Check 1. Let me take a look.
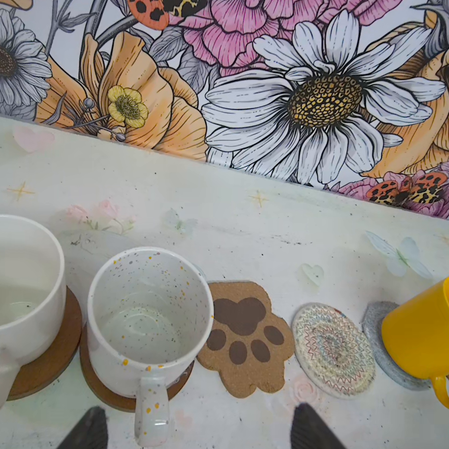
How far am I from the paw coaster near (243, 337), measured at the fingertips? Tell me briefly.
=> approx 252 mm
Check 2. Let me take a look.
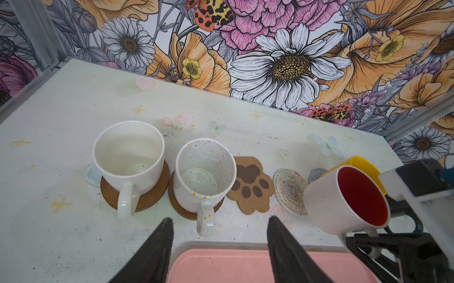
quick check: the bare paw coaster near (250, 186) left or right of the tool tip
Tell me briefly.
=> Confirmed: right.
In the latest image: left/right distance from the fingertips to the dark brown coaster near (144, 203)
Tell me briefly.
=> About 124 mm left.
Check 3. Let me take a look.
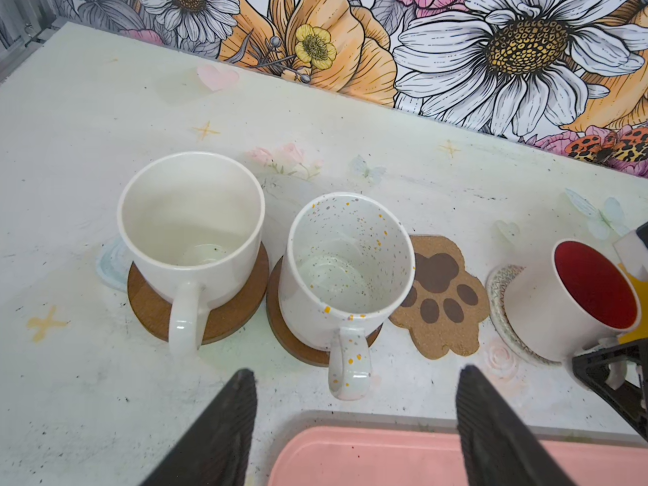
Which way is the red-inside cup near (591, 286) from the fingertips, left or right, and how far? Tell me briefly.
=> Roughly 232 mm right for the red-inside cup near (591, 286).
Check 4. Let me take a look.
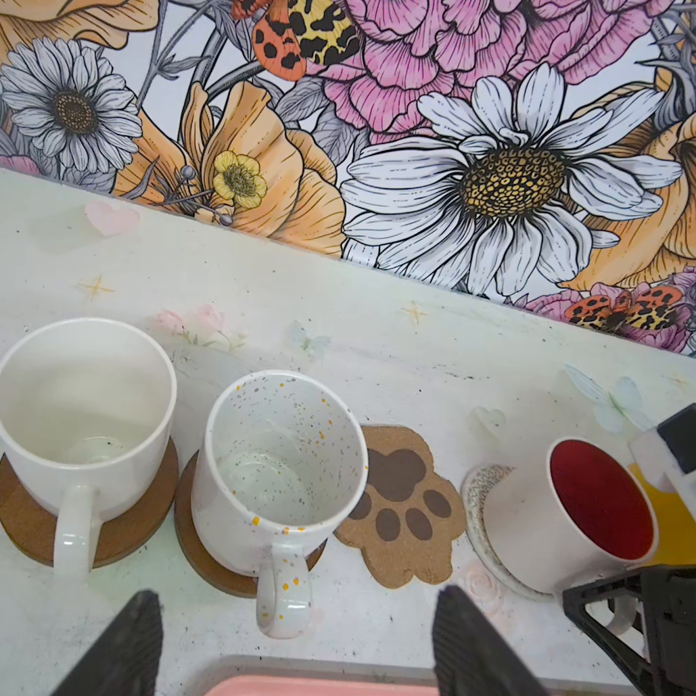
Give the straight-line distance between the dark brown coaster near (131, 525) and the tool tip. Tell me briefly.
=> It measures 223 mm.
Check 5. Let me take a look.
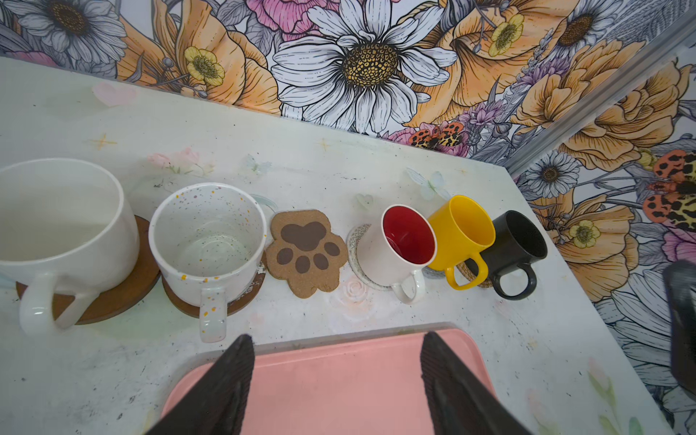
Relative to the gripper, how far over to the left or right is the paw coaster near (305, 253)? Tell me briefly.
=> It comes to 43 mm left.
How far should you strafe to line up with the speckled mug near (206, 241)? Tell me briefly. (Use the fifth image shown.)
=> I'd say 150 mm left.
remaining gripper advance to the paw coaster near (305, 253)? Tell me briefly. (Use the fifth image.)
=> About 218 mm along the axis.
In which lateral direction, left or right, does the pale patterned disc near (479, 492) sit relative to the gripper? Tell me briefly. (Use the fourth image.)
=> Right, I think.
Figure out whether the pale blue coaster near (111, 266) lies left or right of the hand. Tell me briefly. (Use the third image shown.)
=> Left, no doubt.
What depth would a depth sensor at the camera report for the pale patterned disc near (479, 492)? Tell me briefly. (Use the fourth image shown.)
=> That's 386 mm.
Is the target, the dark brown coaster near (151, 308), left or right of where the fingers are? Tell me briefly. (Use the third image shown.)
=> From what I can see, left.
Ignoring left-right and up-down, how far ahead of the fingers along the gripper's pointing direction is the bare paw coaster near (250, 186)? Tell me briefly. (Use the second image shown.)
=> Approx. 200 mm.
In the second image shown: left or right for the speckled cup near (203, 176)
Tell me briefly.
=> Left, no doubt.
